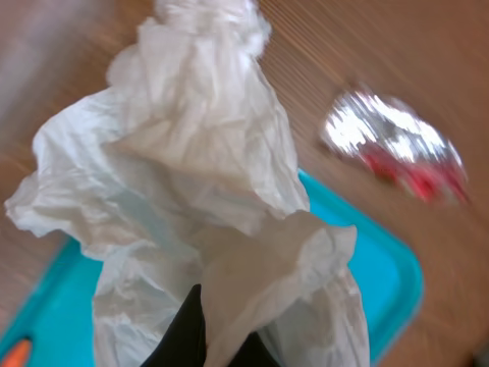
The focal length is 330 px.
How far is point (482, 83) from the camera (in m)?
0.30
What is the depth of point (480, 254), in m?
0.33
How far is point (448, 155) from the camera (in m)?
0.31
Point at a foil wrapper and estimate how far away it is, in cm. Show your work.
Pixel: (376, 133)
Endpoints: (384, 179), (418, 118)
Size in pixels = sqrt((418 - 384)^2 + (179 - 118)^2) = 70 px
Actual size ≈ 6.4 cm
Depth = focal length * actual size / size in pixels = 330 * 6.4 / 70 = 30.2 cm
